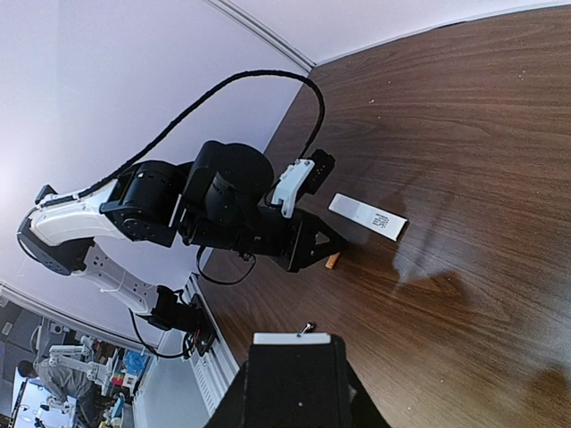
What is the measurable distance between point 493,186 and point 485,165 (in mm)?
30

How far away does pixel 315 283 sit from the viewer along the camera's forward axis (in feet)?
1.387

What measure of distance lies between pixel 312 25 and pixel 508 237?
0.688 m

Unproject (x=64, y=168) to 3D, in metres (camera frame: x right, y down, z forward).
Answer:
(-0.588, -0.113, 0.633)

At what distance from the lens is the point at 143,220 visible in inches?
10.75

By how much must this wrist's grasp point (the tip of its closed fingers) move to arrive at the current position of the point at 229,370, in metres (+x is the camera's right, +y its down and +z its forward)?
(-0.110, 0.230, 0.394)

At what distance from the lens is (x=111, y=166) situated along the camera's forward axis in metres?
0.692

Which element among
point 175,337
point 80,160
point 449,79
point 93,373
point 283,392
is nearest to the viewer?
point 283,392

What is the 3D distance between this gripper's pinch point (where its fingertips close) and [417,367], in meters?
0.220

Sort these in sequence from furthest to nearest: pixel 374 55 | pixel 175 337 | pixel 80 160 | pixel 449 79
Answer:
1. pixel 175 337
2. pixel 80 160
3. pixel 374 55
4. pixel 449 79

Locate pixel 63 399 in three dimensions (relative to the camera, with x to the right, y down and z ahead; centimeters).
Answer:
(-252.3, 209.4, 225.5)

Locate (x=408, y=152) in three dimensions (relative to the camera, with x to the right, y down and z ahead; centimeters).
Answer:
(16.2, -8.1, 38.9)

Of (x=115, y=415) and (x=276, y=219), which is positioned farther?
(x=115, y=415)

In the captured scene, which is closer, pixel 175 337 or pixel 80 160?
pixel 80 160

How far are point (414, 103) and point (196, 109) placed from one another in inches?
22.63

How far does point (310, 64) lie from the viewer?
856 mm

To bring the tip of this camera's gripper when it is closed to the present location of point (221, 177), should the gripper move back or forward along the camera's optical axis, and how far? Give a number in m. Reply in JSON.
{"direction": "forward", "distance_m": 0.160}

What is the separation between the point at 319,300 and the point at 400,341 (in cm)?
14.3

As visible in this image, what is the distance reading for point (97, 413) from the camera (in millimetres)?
2376

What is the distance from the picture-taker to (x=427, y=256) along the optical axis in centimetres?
30.0

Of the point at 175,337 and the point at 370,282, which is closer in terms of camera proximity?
the point at 370,282

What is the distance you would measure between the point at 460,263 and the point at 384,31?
54.6cm

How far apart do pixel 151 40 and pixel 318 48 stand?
466 millimetres

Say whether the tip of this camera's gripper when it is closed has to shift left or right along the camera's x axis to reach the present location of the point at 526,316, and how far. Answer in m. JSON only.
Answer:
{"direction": "right", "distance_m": 0.197}

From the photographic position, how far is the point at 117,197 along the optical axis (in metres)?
0.279

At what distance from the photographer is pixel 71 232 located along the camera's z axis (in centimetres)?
32.1

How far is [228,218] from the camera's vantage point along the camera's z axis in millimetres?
289
